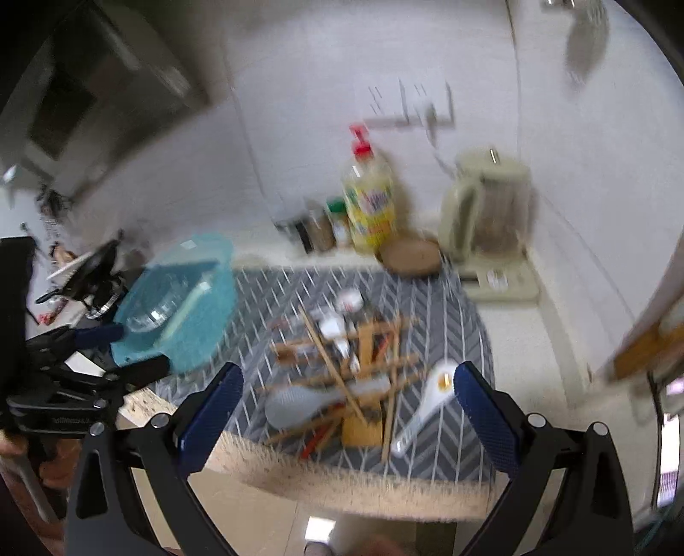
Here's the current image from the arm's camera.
Depth to the spot at pixel x=264, y=343, please.
A: 16.6 inches
B: 70.6 inches
C: 34.2 inches
Answer:
A
Depth to the spot at pixel x=502, y=374, please.
A: 12.2 inches
B: 5.6 inches
Answer:
A
Depth to the spot at pixel x=471, y=329, please.
A: 9.4 inches
B: 14.6 inches
Answer:
B
Depth to the spot at pixel x=311, y=341, please.
A: 15.9 inches
B: 8.0 inches
Answer:
A
Depth to the spot at pixel x=426, y=463, please.
A: 9.7 inches
B: 1.5 inches
C: 5.2 inches
D: 2.8 inches
Answer:
A
Depth to the spot at pixel x=334, y=314, please.
A: 17.5 inches
B: 31.3 inches
C: 56.2 inches
D: 100.9 inches
Answer:
A
Please report the distance between the lens and the spot at pixel x=234, y=147.
A: 5.2 inches
B: 20.2 inches
C: 10.3 inches
Answer:
B
Distance from the spot at pixel x=311, y=341 to the spot at pixel x=471, y=329?
A: 5.2 inches
B: 18.8 inches
C: 9.8 inches
Answer:
C
